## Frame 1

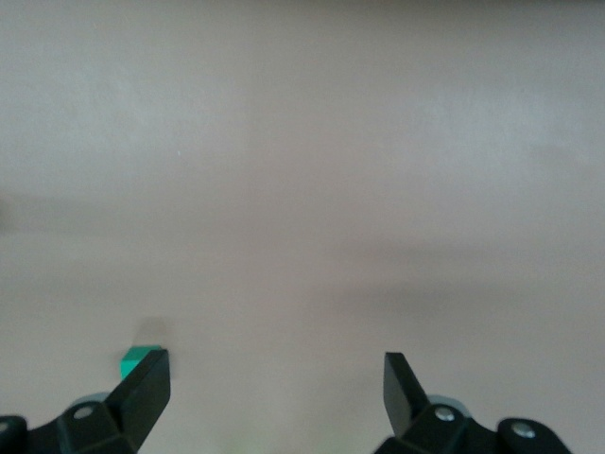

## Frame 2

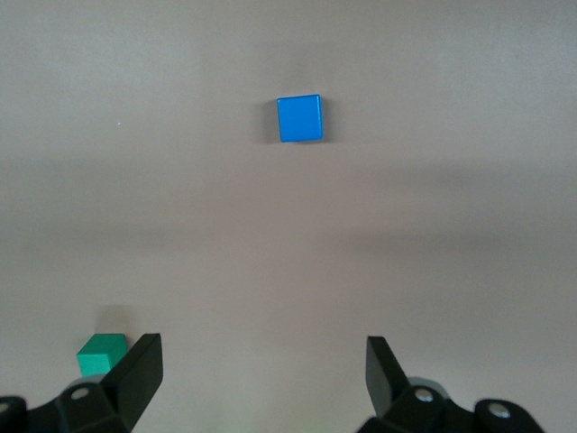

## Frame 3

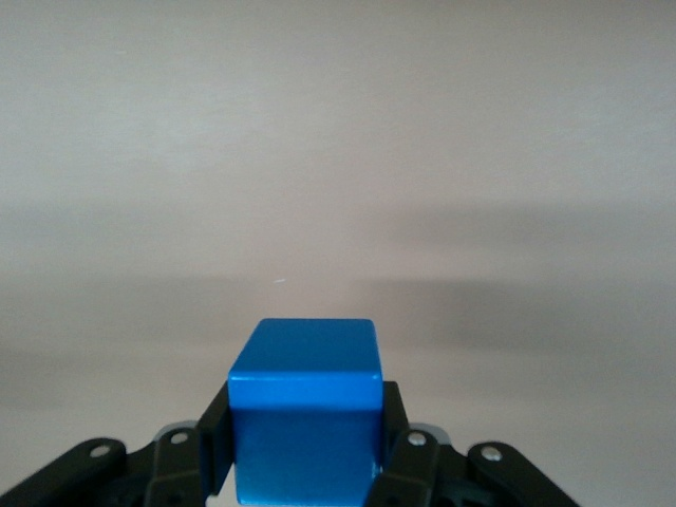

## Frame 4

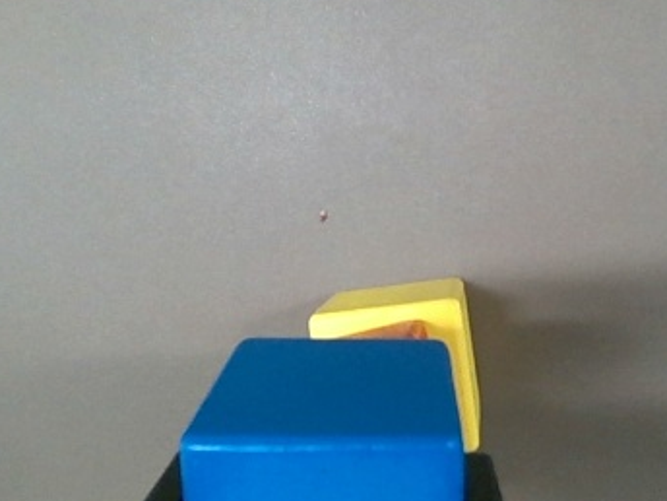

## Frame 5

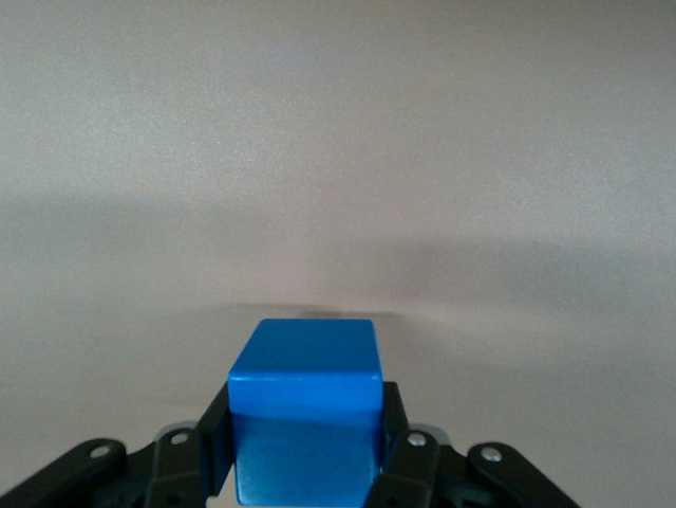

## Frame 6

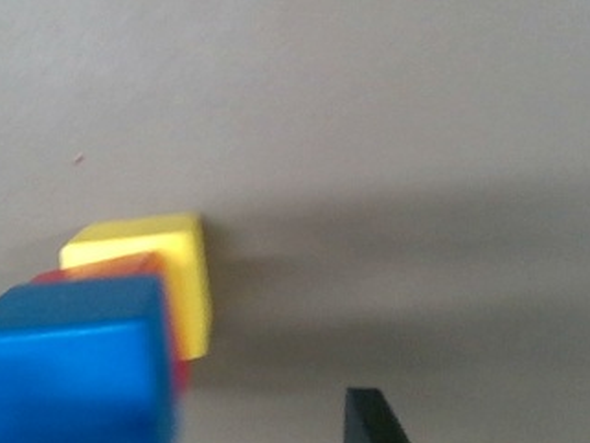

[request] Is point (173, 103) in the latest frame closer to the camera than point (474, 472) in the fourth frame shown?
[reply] no
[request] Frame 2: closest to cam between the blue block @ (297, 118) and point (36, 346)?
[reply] blue block @ (297, 118)
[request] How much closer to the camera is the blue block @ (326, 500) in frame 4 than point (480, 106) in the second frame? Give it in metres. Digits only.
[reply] 0.305
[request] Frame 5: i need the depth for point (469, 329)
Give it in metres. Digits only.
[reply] 0.207
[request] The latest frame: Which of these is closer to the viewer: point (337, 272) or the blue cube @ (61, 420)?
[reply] blue cube @ (61, 420)
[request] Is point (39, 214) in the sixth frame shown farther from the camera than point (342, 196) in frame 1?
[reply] no
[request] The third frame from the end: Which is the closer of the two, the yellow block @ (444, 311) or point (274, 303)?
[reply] yellow block @ (444, 311)
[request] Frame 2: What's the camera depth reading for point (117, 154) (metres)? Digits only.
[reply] 0.465
